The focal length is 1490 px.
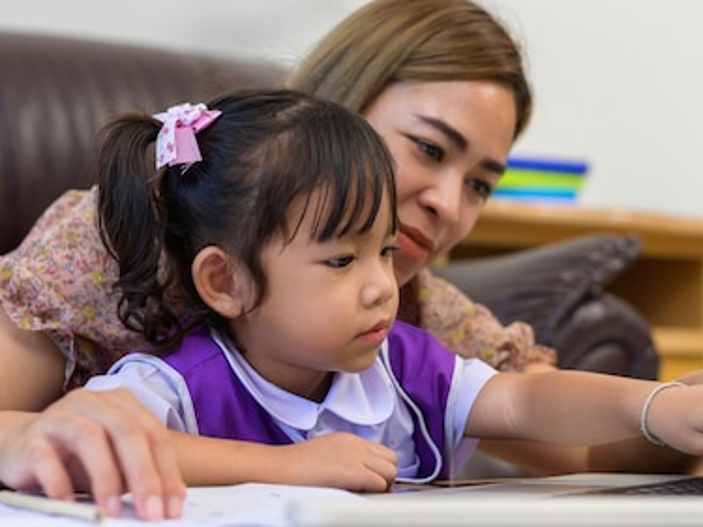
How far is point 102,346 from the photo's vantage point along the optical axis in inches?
49.4

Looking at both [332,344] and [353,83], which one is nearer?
[332,344]

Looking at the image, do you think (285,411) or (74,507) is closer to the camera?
(74,507)

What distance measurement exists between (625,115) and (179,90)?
64.4 inches

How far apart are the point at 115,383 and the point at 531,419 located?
368 mm

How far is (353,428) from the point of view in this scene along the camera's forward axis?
1206 mm

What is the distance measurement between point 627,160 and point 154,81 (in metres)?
1.66

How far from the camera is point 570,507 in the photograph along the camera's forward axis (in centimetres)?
57

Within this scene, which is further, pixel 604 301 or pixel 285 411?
pixel 604 301

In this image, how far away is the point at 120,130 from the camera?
1.26 metres

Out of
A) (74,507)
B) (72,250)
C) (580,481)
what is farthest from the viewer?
(72,250)

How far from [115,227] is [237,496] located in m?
0.44

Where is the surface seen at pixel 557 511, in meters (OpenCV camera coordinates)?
(0.08, 0.09, 0.56)

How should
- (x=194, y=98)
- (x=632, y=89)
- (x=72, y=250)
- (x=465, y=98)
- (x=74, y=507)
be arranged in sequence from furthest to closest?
(x=632, y=89), (x=194, y=98), (x=465, y=98), (x=72, y=250), (x=74, y=507)

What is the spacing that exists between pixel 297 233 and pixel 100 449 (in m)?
0.45

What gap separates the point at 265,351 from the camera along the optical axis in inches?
47.2

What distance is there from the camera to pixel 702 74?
392 cm

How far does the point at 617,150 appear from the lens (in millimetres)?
3762

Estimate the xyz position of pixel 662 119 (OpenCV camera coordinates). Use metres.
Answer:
(0.80, -0.37, 3.84)

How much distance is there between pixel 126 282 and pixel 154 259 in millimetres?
29

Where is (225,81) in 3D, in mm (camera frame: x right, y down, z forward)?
(-167, -242, 2002)

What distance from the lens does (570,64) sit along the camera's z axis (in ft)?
12.2

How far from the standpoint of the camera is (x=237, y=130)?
1.22 meters
